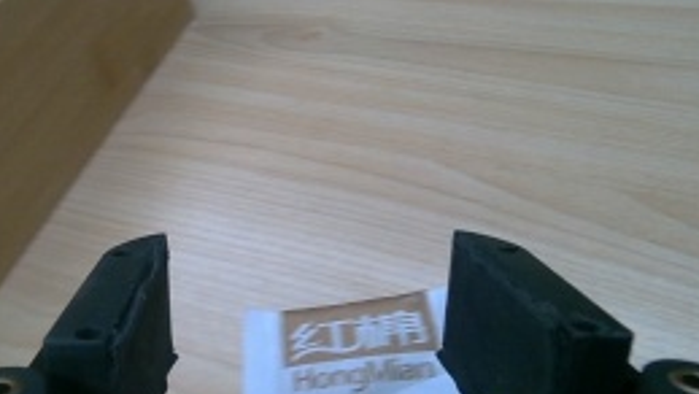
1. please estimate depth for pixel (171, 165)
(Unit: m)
Depth: 0.229m.
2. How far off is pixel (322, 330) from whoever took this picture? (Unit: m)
About 0.178m.
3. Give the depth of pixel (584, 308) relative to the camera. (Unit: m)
It's roughly 0.078m from the lens.
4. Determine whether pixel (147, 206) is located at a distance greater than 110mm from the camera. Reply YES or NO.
YES
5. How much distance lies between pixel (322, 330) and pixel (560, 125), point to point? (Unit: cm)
Straight line: 11.6cm.
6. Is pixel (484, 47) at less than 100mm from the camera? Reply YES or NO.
NO
